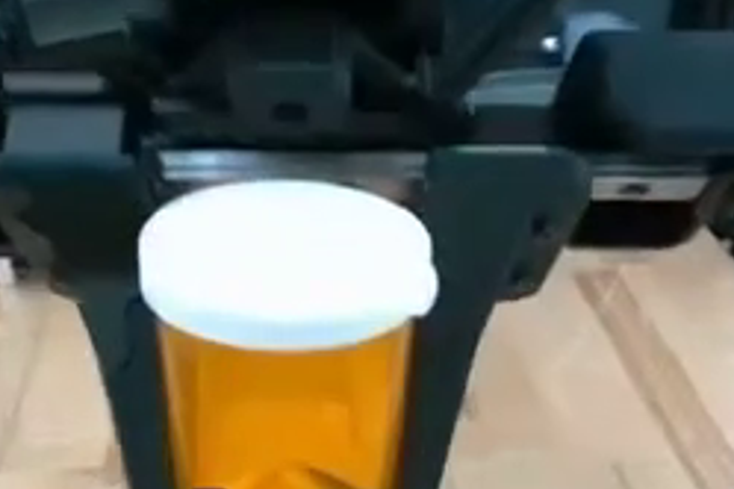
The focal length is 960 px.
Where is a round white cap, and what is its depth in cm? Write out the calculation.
Pixel: (287, 263)
Edges: (140, 265), (431, 265)
Apparent size = 431 − 140 = 291 px
Real size ≈ 4.5 cm
Depth = focal length × real size / apparent size = 960 × 4.5 / 291 = 14.8 cm
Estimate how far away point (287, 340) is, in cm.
14.1
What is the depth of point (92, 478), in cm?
39.2
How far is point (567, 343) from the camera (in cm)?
46.0
